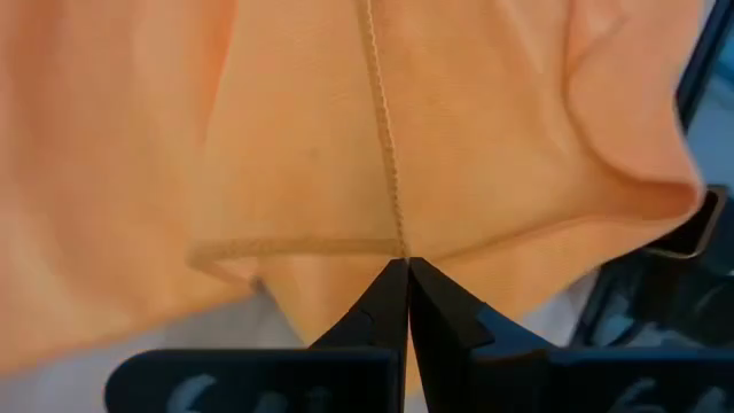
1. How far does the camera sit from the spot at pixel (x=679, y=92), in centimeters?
24.7
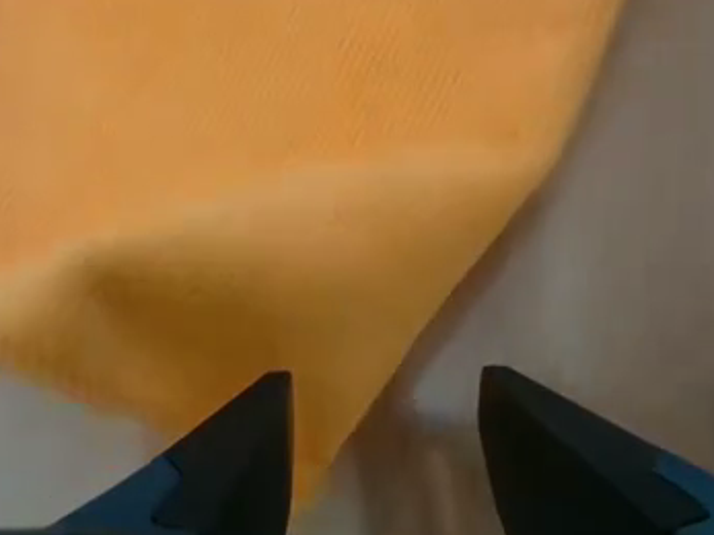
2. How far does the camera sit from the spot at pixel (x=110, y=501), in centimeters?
6.3
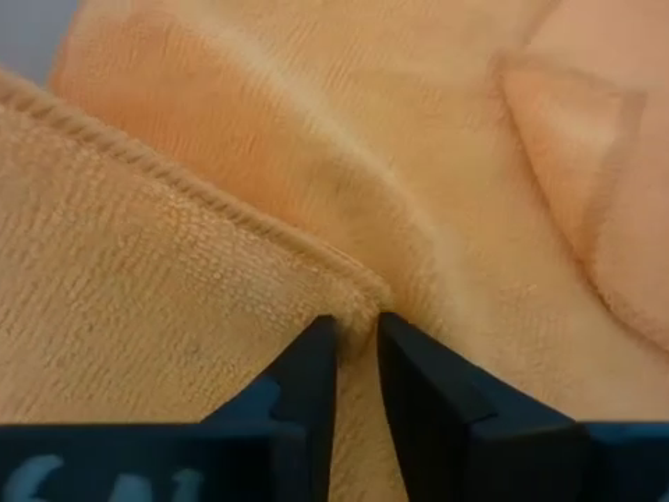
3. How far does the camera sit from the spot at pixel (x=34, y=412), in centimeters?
9.8
